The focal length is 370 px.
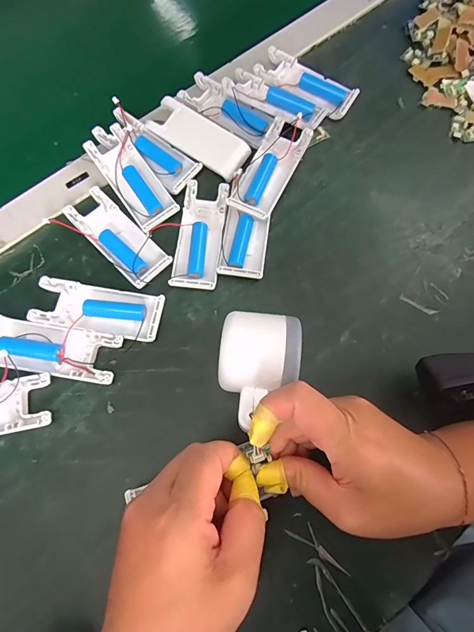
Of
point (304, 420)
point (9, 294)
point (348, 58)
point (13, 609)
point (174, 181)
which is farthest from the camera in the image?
point (348, 58)

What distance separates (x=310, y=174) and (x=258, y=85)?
0.11 meters

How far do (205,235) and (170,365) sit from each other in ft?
0.39

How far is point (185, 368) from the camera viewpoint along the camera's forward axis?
0.974ft

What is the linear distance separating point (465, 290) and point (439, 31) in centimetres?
30.1

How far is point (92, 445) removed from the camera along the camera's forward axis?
27.7 centimetres

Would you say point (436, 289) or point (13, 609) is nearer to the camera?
point (13, 609)

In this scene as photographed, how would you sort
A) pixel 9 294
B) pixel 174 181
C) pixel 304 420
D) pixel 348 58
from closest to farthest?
pixel 304 420 → pixel 9 294 → pixel 174 181 → pixel 348 58

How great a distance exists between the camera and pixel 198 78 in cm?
37.5

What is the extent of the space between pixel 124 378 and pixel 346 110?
0.34 metres

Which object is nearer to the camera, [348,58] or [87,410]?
[87,410]

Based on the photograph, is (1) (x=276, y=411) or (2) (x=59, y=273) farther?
(2) (x=59, y=273)

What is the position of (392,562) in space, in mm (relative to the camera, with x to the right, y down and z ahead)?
(107, 170, 253)

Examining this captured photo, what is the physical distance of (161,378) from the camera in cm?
29.4

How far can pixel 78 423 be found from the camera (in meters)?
0.28

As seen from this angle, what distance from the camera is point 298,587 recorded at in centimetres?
24.9

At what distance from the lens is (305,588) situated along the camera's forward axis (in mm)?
249

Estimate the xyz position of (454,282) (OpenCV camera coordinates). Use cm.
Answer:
(19.1, -3.0, 32.1)

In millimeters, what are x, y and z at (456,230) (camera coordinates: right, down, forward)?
(202, -79, 338)

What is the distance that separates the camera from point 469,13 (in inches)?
15.80

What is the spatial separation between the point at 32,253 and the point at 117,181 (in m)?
0.10

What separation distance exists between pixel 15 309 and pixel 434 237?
1.213ft

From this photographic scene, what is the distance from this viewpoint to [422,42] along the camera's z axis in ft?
1.33
